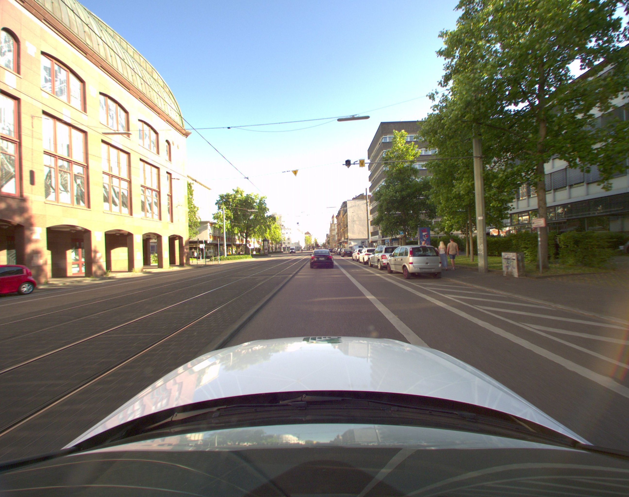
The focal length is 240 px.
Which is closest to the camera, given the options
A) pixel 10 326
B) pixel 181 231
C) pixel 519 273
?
pixel 10 326

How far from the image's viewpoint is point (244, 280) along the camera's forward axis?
11.9 meters

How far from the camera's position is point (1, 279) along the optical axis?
34.1 feet

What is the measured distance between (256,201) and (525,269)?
58.5 m

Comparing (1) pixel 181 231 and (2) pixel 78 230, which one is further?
(1) pixel 181 231

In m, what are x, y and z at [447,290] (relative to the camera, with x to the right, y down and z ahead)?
(4.40, 1.47, 8.07)

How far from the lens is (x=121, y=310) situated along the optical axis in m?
6.70

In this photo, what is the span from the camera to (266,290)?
8.67 meters

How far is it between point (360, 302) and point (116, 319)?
6169 mm

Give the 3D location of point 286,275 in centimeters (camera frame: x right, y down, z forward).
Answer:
(-186, 158, 1341)

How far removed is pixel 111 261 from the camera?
21661 mm

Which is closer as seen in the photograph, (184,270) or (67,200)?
(67,200)

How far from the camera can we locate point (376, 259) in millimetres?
16872

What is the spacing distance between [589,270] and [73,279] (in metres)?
30.1

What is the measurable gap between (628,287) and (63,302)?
1916 centimetres

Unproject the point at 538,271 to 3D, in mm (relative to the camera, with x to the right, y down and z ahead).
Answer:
(9399, 1036, 10062)

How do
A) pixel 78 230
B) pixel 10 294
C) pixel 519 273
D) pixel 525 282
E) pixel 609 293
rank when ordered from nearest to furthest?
pixel 609 293
pixel 525 282
pixel 519 273
pixel 10 294
pixel 78 230

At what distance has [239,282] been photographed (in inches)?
444

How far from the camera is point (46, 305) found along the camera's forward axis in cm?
863

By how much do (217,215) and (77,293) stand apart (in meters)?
39.3

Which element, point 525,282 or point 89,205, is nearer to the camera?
point 525,282

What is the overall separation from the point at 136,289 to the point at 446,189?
60.7ft

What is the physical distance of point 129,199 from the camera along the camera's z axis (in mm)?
20464
